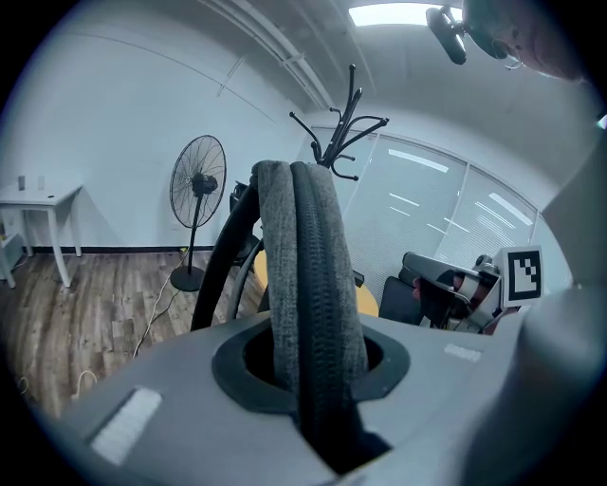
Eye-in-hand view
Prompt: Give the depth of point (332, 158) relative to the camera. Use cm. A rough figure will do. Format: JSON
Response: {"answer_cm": 46}

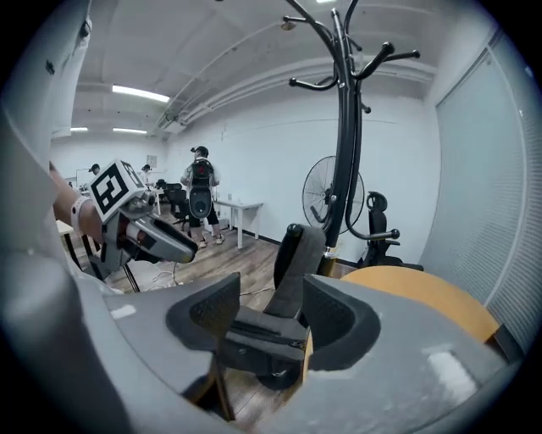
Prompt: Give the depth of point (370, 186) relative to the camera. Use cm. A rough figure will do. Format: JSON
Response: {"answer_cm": 138}

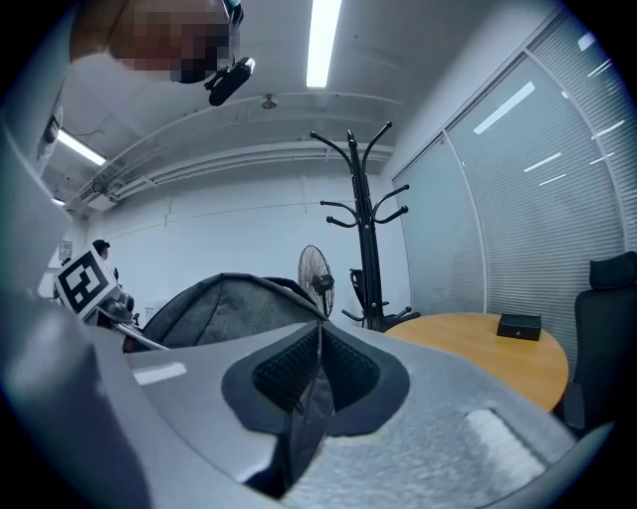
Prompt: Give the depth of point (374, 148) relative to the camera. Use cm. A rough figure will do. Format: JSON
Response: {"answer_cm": 176}

